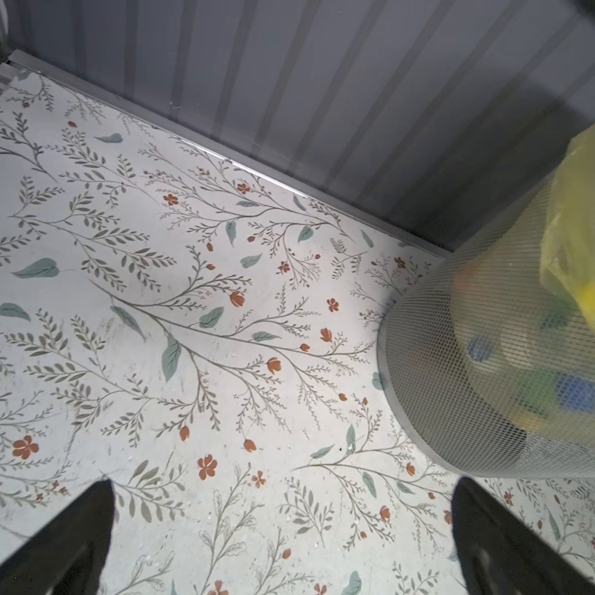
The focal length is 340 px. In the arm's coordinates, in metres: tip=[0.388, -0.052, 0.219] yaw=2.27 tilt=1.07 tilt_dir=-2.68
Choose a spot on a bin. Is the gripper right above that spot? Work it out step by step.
Bin: at (479, 368)
Spot straight below the gripper: (174, 515)
Gap right in the image ≈ 0.221 m
Gap up in the image ≈ 0.101 m
Image right, in the arm's axes = (cos(yaw), sin(yaw)) = (cos(2.27), sin(2.27)) = (-0.644, 0.765)
Image up, in the arm's axes = (-sin(yaw), cos(yaw)) = (-0.765, -0.644)
Move = gap right * image right + gap up * image up = 0.221 * (-0.644, 0.765) + 0.101 * (-0.765, -0.644) = (-0.220, 0.104) m
New position = tip + move = (0.388, -0.052) + (-0.220, 0.104) = (0.168, 0.052) m
Distance to move = sqrt((-0.220)^2 + 0.104^2) = 0.243 m
Lined up (within 0.02 m)? 0.243 >= 0.02, so no
